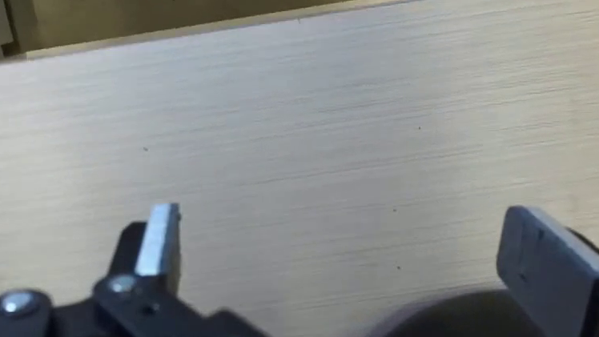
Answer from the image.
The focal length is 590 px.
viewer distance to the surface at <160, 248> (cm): 12.7
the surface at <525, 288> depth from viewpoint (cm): 15.7
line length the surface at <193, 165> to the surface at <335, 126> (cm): 10.6
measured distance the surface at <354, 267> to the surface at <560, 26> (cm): 22.4
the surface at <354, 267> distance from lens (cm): 45.8
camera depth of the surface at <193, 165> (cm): 42.1
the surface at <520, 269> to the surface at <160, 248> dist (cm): 9.3
